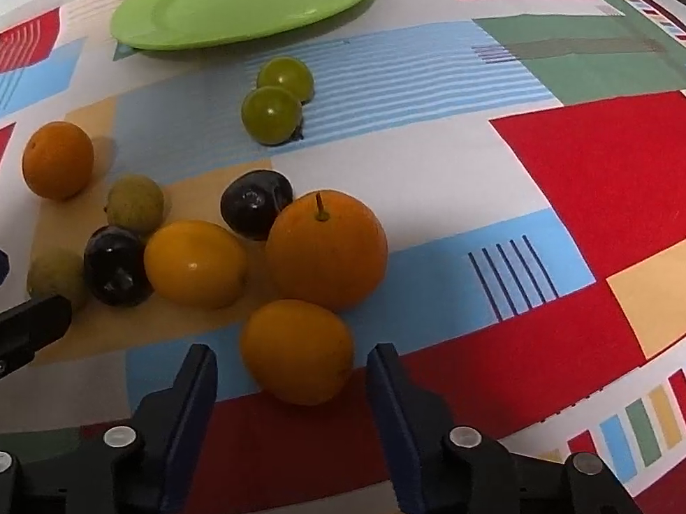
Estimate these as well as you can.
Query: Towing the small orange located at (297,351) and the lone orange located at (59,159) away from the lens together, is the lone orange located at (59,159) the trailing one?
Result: no
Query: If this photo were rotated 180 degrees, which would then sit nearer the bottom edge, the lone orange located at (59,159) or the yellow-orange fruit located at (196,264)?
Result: the lone orange
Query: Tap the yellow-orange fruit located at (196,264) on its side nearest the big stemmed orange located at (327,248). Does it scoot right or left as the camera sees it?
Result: left
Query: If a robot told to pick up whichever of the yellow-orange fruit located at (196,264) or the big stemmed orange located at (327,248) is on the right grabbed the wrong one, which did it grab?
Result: the yellow-orange fruit
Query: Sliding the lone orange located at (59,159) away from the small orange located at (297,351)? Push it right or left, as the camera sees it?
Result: left
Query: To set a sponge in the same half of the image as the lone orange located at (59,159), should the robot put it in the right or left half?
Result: left
